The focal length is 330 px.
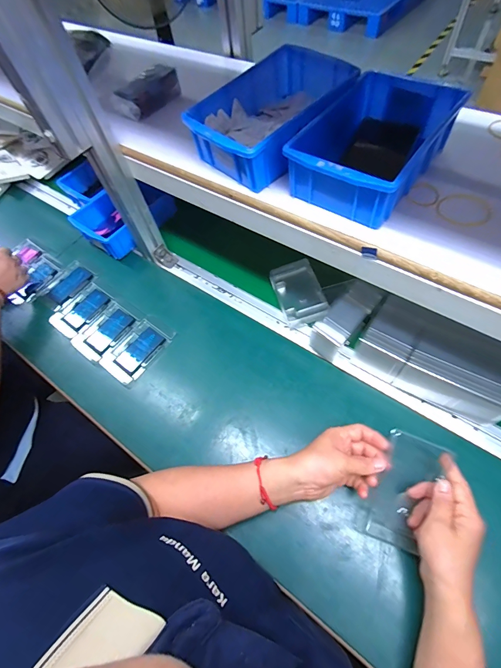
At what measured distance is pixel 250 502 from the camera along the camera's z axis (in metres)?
0.409

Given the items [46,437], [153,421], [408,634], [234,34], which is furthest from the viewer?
[46,437]

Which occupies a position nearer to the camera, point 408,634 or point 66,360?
point 408,634

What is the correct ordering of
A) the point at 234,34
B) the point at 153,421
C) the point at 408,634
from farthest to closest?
the point at 234,34 > the point at 153,421 > the point at 408,634

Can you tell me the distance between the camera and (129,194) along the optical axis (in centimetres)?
57.0

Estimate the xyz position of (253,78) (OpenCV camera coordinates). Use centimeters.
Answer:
(0.4, -35.1, 45.3)

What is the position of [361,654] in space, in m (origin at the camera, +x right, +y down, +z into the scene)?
(0.125, 0.362, 0.374)

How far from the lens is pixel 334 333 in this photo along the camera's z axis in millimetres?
486

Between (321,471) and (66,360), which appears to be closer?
(321,471)

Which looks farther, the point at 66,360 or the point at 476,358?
the point at 66,360

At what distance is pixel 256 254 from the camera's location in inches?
33.66

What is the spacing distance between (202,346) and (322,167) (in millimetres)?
352

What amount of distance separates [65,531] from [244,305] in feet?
1.498

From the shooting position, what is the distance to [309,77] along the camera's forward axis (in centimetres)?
46.4

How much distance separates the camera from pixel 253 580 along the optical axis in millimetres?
300

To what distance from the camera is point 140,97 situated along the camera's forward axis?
524mm

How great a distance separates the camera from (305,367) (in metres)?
0.554

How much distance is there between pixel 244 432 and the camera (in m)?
0.511

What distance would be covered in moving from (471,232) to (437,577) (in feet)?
1.220

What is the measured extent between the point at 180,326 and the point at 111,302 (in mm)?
158

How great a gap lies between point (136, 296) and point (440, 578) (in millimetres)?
620

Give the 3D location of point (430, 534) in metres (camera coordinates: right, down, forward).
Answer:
(0.199, 0.221, 0.364)

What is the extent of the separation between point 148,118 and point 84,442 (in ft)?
2.261
